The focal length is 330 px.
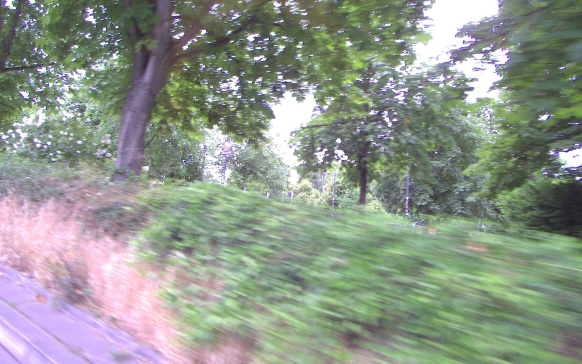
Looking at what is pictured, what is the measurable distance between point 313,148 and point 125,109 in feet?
20.1

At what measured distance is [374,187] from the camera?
907 inches

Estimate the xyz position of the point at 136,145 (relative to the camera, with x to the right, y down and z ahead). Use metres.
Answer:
(-2.50, -0.57, 5.34)

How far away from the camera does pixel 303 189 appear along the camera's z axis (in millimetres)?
57228

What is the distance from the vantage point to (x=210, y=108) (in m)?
8.55

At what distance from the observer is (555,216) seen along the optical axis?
35.2ft

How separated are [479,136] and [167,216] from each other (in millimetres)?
21851

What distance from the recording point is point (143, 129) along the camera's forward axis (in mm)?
5458

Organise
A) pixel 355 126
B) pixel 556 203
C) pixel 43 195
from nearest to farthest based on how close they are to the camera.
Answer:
pixel 43 195
pixel 355 126
pixel 556 203

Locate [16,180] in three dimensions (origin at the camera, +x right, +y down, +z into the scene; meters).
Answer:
(-3.76, -0.01, 4.49)

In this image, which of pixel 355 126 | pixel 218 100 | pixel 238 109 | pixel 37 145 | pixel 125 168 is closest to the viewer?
pixel 125 168

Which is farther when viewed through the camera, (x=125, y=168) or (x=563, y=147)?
(x=563, y=147)

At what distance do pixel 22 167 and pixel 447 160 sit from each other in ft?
67.5

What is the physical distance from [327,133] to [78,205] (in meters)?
7.54

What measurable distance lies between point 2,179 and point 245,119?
482 centimetres

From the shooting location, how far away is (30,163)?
5227mm

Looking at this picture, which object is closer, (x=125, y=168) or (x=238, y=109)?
(x=125, y=168)

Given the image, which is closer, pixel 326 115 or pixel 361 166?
pixel 326 115

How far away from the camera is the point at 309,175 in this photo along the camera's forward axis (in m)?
11.7

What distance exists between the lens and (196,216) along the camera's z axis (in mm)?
2830

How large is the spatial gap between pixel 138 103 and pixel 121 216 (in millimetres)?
2449

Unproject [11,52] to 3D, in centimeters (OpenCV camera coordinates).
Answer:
(-704, -314, 836)

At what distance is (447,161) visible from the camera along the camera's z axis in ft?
66.8
